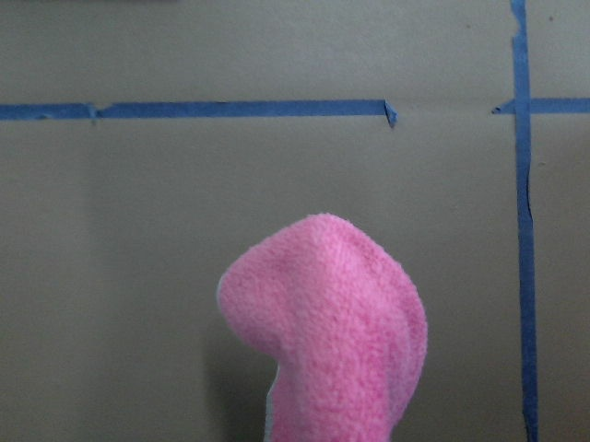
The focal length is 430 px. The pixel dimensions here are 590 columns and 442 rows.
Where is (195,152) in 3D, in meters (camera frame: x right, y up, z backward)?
(-0.062, 0.042, -0.264)

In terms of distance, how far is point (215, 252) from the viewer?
26.3 centimetres

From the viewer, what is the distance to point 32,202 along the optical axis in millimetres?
259

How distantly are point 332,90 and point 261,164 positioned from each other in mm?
64

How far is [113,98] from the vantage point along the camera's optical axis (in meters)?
0.262

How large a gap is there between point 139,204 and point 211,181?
0.151 ft

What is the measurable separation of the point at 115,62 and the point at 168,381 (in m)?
0.199

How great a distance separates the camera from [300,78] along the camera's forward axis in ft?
0.876

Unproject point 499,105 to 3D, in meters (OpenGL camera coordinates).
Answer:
(0.129, 0.073, -0.272)

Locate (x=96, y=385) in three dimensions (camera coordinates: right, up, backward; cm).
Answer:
(-12.1, -10.1, -25.8)

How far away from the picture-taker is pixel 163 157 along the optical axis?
263 mm

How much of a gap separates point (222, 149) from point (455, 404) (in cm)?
21.5

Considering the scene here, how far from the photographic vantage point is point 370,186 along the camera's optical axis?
26.7 cm

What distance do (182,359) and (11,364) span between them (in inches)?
4.02

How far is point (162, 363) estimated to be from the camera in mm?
260

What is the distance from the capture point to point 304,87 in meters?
0.267

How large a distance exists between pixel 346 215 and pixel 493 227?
9.4 cm

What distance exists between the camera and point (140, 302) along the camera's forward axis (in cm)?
26.0
